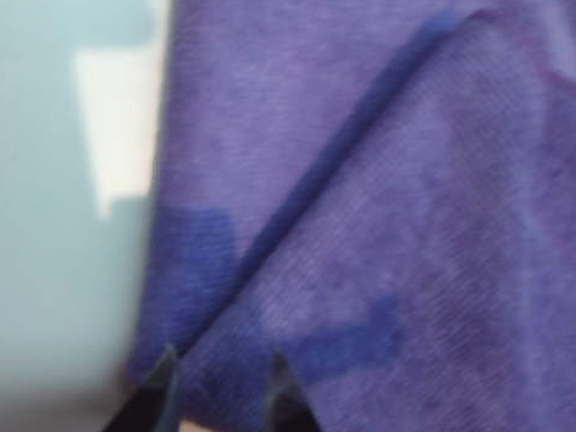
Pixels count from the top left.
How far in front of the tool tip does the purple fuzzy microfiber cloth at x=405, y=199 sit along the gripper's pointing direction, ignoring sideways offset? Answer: Approx. 6.1 cm.
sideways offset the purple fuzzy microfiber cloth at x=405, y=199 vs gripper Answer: About 4.3 cm right.
